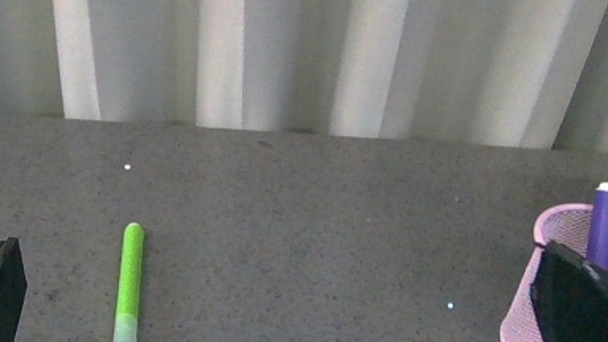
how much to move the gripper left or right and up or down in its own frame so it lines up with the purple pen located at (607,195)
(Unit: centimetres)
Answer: right: 24.4, then down: 16.7
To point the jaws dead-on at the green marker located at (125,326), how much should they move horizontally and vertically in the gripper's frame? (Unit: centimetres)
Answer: left: 7.0, then down: 26.1
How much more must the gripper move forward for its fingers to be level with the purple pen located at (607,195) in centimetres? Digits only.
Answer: 25.3
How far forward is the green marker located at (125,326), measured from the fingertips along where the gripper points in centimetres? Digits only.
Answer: 23.2
